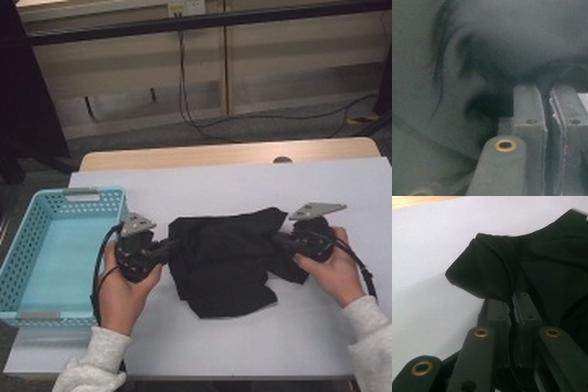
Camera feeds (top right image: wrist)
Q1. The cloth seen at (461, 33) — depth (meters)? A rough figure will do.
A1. 0.13m

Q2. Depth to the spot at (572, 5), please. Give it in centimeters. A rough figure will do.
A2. 13cm

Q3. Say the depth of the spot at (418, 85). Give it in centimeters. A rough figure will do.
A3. 14cm

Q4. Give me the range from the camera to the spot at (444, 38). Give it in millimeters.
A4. 144mm

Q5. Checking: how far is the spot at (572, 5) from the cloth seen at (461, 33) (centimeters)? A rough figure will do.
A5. 6cm

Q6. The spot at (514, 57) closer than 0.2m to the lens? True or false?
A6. true

